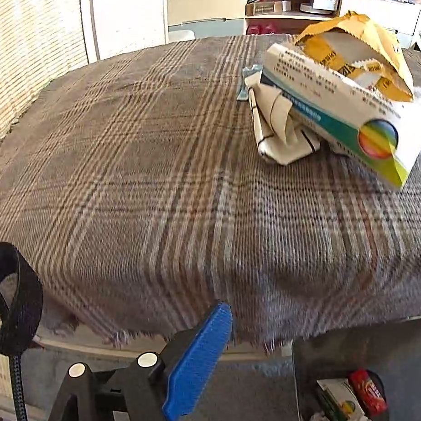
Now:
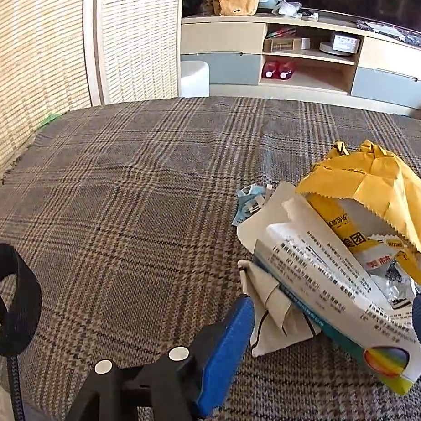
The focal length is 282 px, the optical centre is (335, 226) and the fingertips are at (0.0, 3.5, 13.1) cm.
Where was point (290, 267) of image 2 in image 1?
[292, 65]
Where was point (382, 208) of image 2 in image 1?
[358, 32]
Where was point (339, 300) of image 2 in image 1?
[331, 81]
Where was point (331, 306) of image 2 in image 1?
[325, 89]
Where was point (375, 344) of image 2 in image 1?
[366, 119]
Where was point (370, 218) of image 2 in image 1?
[351, 46]
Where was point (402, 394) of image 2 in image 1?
[399, 190]
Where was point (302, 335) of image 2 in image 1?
[302, 149]
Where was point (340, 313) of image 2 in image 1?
[333, 93]
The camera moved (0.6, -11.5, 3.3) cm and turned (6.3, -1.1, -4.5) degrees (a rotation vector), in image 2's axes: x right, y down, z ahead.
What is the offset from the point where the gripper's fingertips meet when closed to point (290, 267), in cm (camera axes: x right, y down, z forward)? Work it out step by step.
Match in image 1: (292, 65)
Lens distortion: too large to triangulate
Estimated depth ≈ 14.7 cm
Right of the camera = (x − centre x) × depth / focal length = (290 − 335) × 14.7 / 282 = -2.3 cm
Down from the camera = (y − centre y) × depth / focal length = (267 − 226) × 14.7 / 282 = 2.1 cm
From the fingertips = (right, down, depth) − fingertips = (-2.3, 2.1, 14.7) − (0.0, 3.5, 13.1) = (-2.3, -1.4, 1.6) cm
Would closing now pinch that exact spot? no
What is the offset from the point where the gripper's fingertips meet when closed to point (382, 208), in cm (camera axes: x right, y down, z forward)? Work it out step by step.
Match in image 1: (358, 32)
Lens distortion: too large to triangulate
Estimated depth ≈ 15.8 cm
Right of the camera = (x − centre x) × depth / focal length = (382 − 335) × 15.8 / 282 = 2.6 cm
Down from the camera = (y − centre y) × depth / focal length = (208 − 226) × 15.8 / 282 = -1.0 cm
From the fingertips = (right, down, depth) − fingertips = (2.6, -1.0, 15.8) − (0.0, 3.5, 13.1) = (2.6, -4.5, 2.7) cm
Would closing now pinch that exact spot? no
